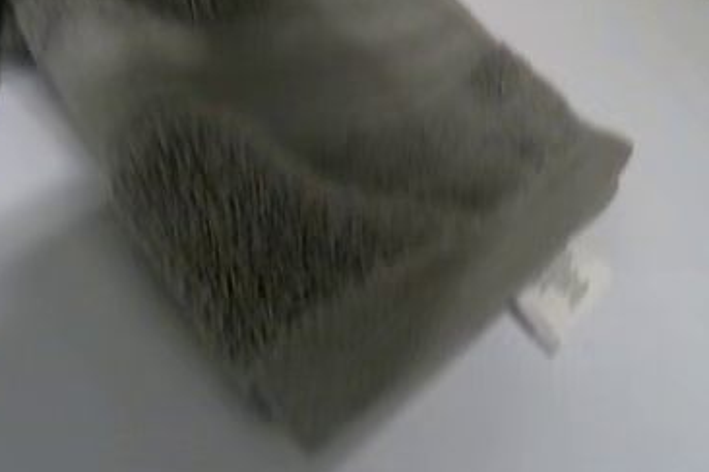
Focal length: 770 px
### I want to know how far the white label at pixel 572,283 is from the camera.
I'd say 32 cm.

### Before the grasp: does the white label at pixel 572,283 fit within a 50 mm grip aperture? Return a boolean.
true

